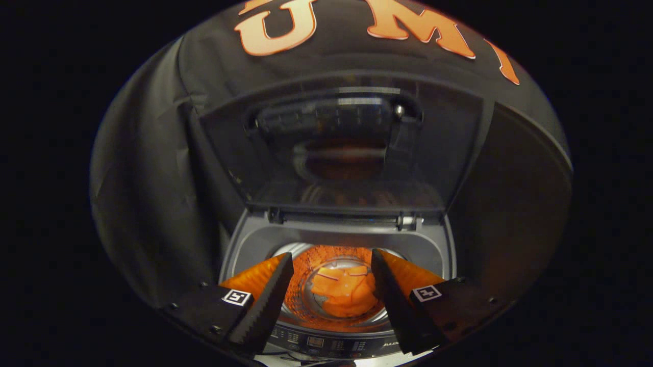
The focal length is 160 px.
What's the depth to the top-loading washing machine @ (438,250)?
The depth of the top-loading washing machine @ (438,250) is 20.7 centimeters.
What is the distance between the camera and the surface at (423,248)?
The distance from the camera to the surface at (423,248) is 24.1 centimeters.
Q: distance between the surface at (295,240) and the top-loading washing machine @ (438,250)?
As the crow flies, the surface at (295,240) to the top-loading washing machine @ (438,250) is 29.4 centimeters.
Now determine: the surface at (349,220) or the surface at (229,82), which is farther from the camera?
In terms of distance to the camera, between the surface at (349,220) and the surface at (229,82) the larger belongs to the surface at (229,82).
